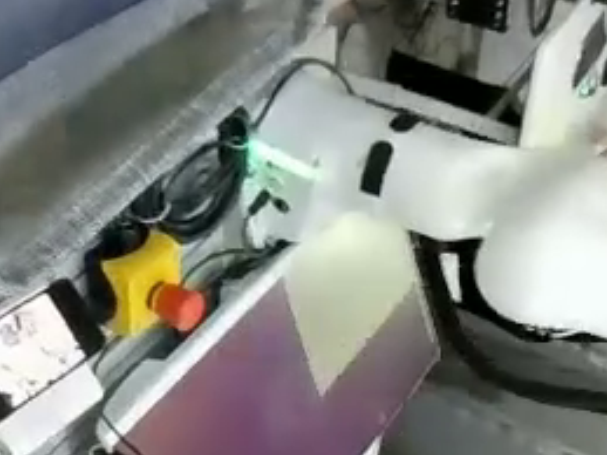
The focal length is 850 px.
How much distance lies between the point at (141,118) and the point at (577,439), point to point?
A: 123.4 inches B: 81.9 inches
A: 123.4 inches
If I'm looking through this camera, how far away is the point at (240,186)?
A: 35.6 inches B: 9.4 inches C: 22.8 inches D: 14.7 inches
A: 35.6 inches
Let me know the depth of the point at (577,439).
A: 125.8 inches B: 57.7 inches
A: 125.8 inches
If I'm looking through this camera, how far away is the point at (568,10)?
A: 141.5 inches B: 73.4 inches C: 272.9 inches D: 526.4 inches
B: 73.4 inches
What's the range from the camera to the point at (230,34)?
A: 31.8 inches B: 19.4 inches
B: 19.4 inches
